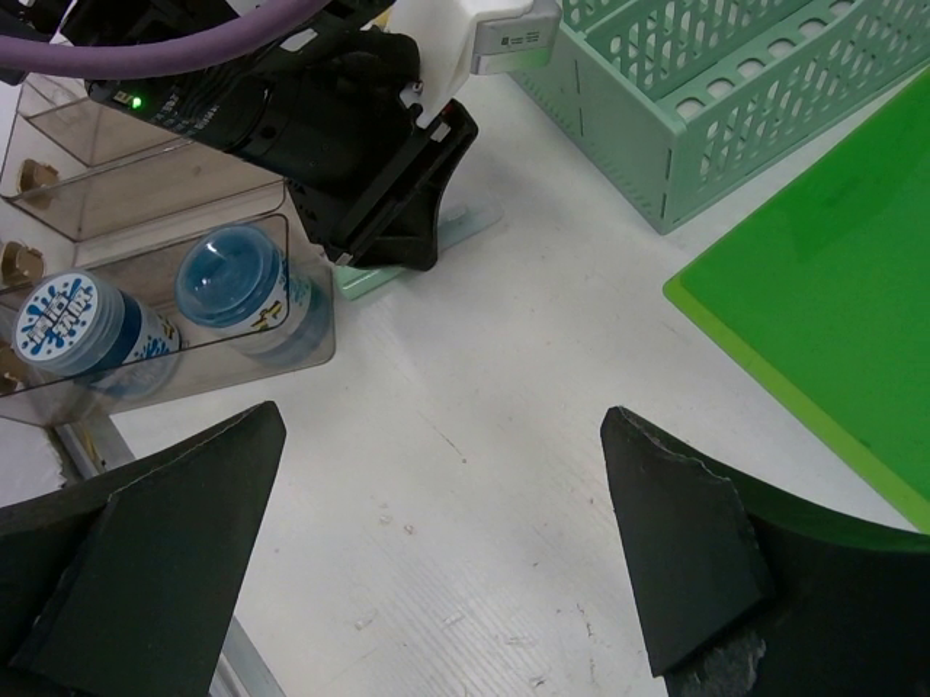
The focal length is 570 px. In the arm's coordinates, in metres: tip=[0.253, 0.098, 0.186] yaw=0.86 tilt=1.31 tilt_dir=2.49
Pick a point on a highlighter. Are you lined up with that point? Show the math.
Highlighter: at (356, 280)
Spot straight below the gripper: (525, 514)
Error right in the image ≈ -0.100 m
Error up in the image ≈ 0.146 m
Image right, in the arm's axes = (cos(yaw), sin(yaw)) = (cos(0.86), sin(0.86)) = (0.652, 0.758)
Image up, in the arm's axes = (-sin(yaw), cos(yaw)) = (-0.758, 0.652)
Move = error right × image right + error up × image up = -0.100 × (0.652, 0.758) + 0.146 × (-0.758, 0.652) = (-0.176, 0.019) m
New position = tip + move = (0.253, 0.098) + (-0.176, 0.019) = (0.077, 0.117) m
Length of the move = √((-0.176)² + 0.019²) = 0.177 m
Lined up (within 0.02 m)? 0.177 ≥ 0.02, so no
